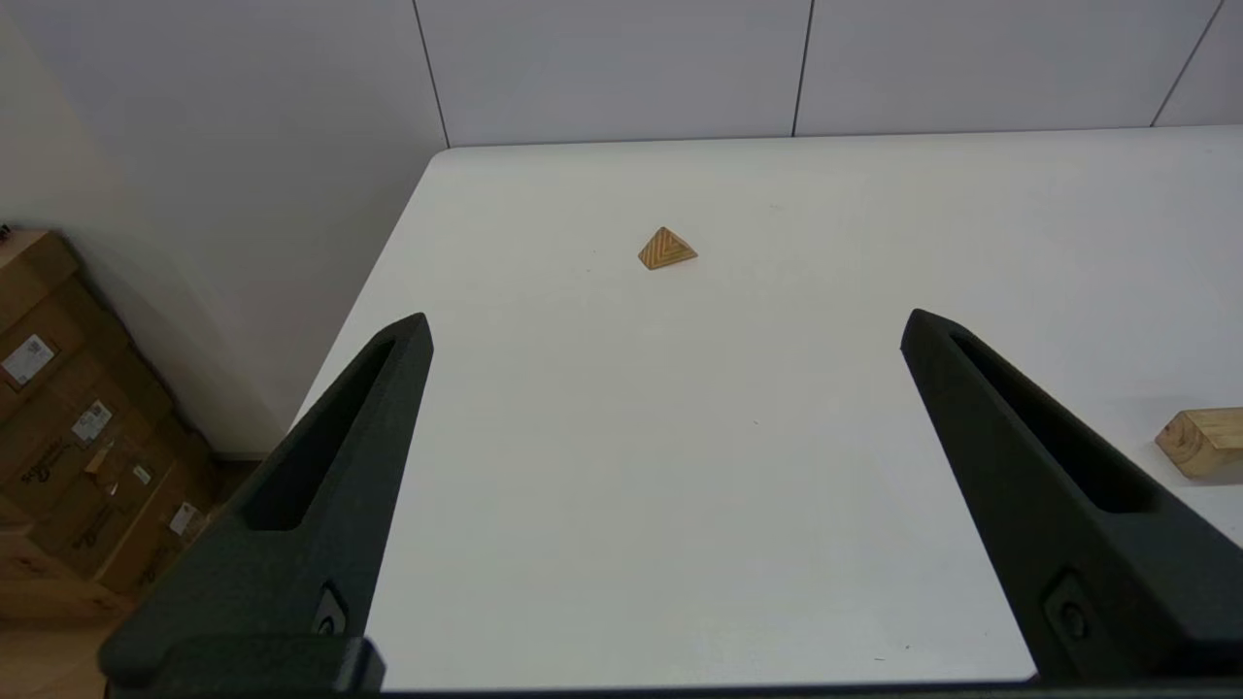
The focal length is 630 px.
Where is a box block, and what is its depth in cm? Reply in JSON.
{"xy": [1200, 442], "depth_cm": 35.6}
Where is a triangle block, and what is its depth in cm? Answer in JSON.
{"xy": [666, 249], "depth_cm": 55.2}
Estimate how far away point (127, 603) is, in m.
1.014
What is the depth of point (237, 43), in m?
0.649
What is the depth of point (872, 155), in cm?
68.6
